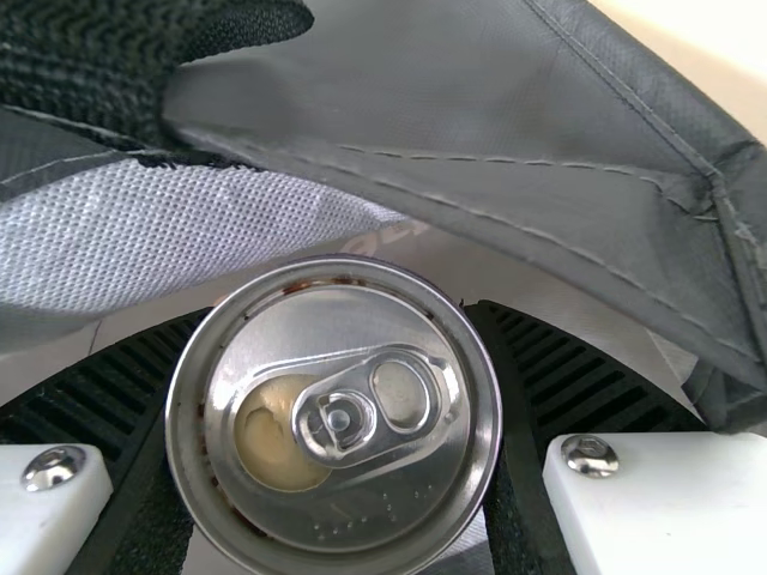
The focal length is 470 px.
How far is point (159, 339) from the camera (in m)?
0.094
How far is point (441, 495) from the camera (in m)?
0.078
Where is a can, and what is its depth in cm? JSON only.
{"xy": [333, 407], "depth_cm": 8.0}
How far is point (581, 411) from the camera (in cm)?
7.8
